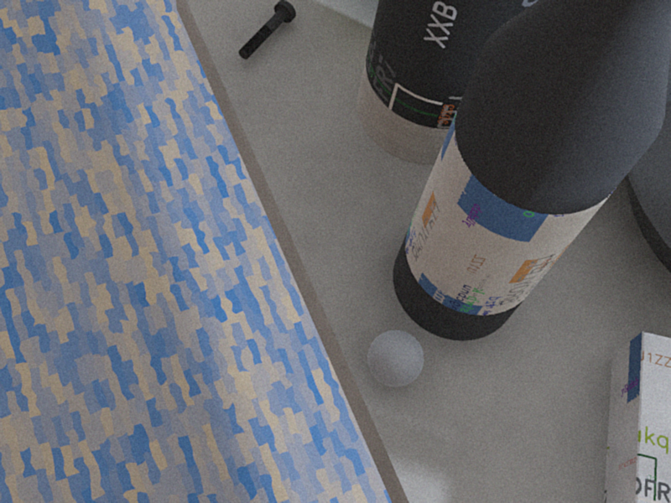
The depth of the point at x=89, y=183 exceeds that of the bolt near x=279, y=17 by 820 millimetres.
Along the camera's viewing axis, the ball near x=395, y=358 is 425 millimetres out.
Of the point at x=115, y=212 and the point at x=418, y=358, the one with the larger depth is the point at x=115, y=212.
